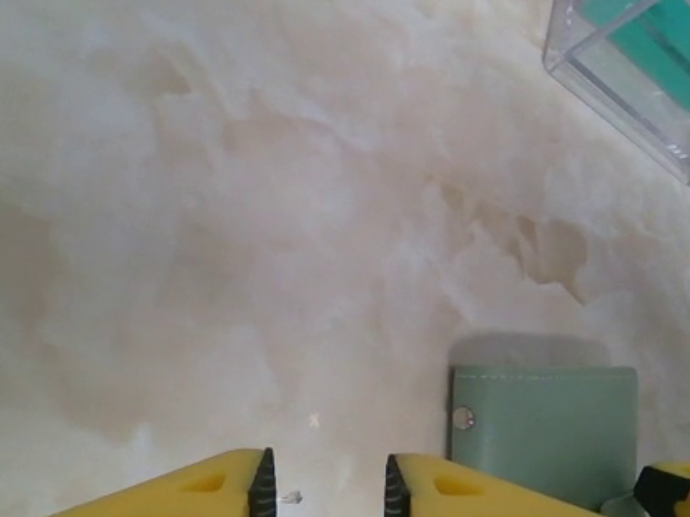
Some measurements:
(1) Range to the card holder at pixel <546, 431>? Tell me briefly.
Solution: Around 20.5 cm.
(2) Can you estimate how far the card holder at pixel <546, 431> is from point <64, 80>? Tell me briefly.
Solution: Looks like 16.8 cm.
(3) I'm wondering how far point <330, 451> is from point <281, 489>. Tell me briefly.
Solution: Around 1.7 cm.
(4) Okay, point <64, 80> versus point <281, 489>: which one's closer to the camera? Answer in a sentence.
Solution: That would be point <64, 80>.
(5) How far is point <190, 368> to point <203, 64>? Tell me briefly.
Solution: About 7.5 cm.
